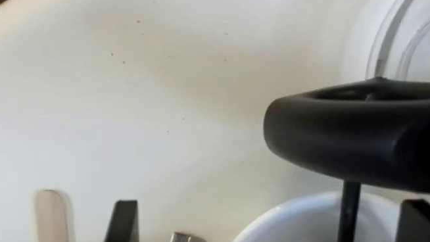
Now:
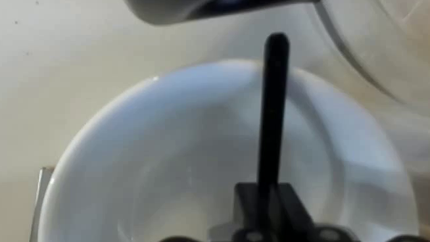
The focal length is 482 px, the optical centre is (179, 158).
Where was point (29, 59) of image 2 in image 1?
[174, 154]
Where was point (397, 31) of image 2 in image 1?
out of view
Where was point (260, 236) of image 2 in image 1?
on the gripper
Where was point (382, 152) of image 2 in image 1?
hidden
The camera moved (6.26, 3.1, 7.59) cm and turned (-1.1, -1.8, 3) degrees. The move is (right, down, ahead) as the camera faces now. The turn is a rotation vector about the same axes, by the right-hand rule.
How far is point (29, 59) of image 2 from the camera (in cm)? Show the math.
Match in image 1: (174, 154)
Lens distortion: small
Corrected for the turn = (174, 154) rotated by (1.1, 1.8, -3) degrees = (189, 145)
Parallax in x = 189 - 29 = 160 px
Pixels from centre = 189 - 179 = 10 px
Depth = (focal length * move right - pixels from centre * move ahead) / parallax = (482 * 6.26 - 10 * 7.59) / 160 = (3017.32 - 75.9) / 160 = 2941.42 / 160 = 18.4 cm
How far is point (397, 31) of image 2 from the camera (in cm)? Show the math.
Match in image 1: out of view, so can't triangulate
Depth ~ 18.8 cm
